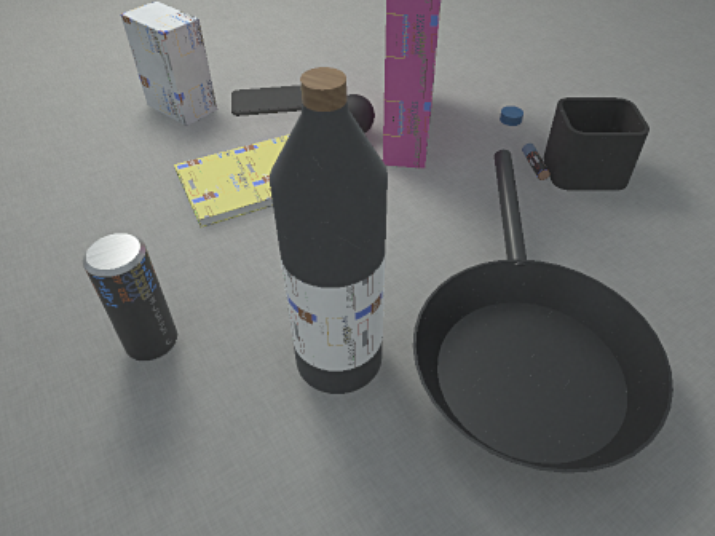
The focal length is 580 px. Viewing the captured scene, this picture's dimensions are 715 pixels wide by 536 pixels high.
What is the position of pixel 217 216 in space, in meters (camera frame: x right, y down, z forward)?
(-0.176, -0.066, 0.740)

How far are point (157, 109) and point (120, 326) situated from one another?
490mm

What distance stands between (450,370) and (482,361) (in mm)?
35

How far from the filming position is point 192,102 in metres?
0.884

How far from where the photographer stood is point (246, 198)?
75.6cm

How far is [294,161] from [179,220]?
393 mm

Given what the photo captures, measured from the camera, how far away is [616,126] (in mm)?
802

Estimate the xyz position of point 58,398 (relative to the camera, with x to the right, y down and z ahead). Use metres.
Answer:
(-0.286, 0.124, 0.574)

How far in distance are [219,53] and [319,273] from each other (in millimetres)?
767

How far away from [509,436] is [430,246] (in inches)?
10.16

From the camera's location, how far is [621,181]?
2.528 ft

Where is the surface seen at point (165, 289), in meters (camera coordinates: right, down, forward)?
(-0.217, 0.024, 0.668)

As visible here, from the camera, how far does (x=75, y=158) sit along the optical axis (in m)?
0.842

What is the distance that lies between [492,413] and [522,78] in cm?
66.6

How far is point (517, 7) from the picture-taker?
1.207 metres

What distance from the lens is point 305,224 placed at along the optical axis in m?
0.414

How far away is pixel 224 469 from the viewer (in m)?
0.521

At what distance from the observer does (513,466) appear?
1.699 ft
